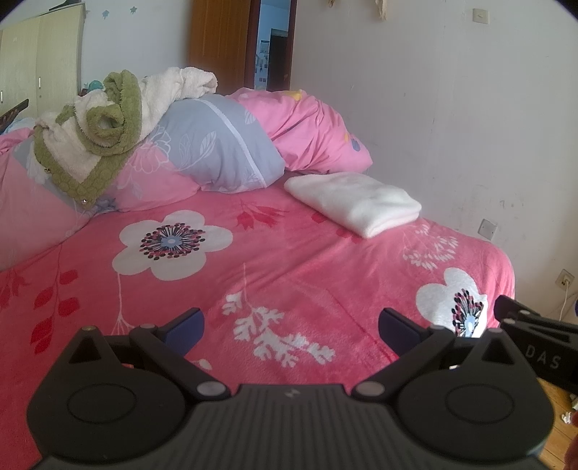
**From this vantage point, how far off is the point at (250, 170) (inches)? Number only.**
26.3

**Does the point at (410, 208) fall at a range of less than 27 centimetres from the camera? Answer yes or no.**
No.

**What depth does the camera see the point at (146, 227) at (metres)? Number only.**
0.549

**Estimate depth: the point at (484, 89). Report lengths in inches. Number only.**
33.4

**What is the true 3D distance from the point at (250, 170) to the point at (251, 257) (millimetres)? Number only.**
288

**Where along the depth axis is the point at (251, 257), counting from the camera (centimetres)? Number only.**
48.1

